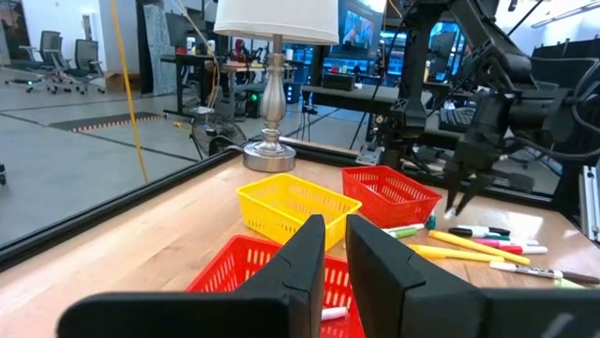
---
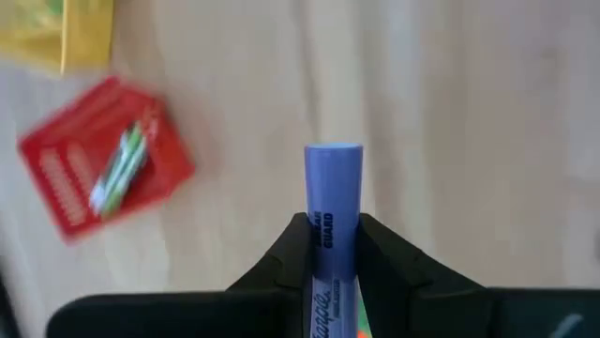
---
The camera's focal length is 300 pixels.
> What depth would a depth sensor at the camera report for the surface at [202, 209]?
12.6 inches
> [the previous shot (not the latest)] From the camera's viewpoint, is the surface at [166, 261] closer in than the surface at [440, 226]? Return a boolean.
true
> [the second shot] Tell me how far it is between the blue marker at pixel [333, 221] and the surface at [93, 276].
17.4 inches
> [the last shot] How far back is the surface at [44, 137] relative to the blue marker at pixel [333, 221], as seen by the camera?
8.4 inches
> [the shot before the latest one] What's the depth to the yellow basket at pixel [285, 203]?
20.5 inches
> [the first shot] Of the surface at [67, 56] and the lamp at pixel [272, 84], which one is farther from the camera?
the surface at [67, 56]
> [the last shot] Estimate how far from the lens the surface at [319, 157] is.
3.4 inches
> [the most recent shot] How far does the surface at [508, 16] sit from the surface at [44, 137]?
16.4 inches
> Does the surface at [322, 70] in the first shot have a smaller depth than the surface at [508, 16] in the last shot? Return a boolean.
false
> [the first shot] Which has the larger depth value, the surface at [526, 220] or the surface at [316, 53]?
the surface at [316, 53]
